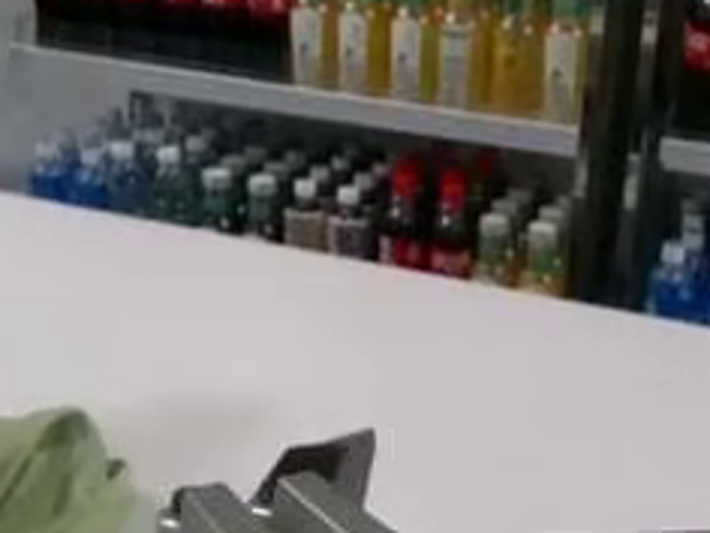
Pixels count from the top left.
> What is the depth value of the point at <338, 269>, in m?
Roughly 0.644 metres.
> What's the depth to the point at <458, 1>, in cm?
Roughly 131.8 centimetres.
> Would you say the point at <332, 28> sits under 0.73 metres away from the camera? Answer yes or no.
No.
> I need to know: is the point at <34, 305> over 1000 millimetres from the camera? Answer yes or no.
No.
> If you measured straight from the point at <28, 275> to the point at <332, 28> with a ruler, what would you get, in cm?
Roughly 85.3 centimetres.
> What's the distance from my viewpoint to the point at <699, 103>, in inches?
Roughly 48.2 inches.
